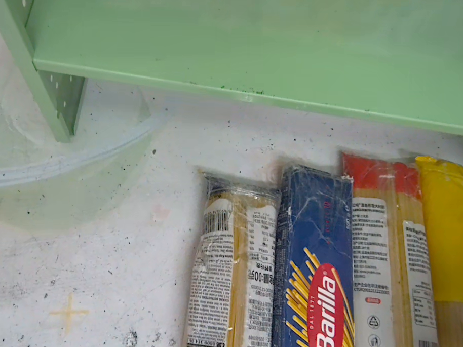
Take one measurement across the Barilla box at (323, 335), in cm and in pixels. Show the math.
Real span ≈ 7.0 cm
Opposite edges: (272, 335), (353, 335)
Apparent span = 353 - 272 = 81 px
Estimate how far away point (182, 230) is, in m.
0.34
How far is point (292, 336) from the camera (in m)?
0.29
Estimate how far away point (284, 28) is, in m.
0.28
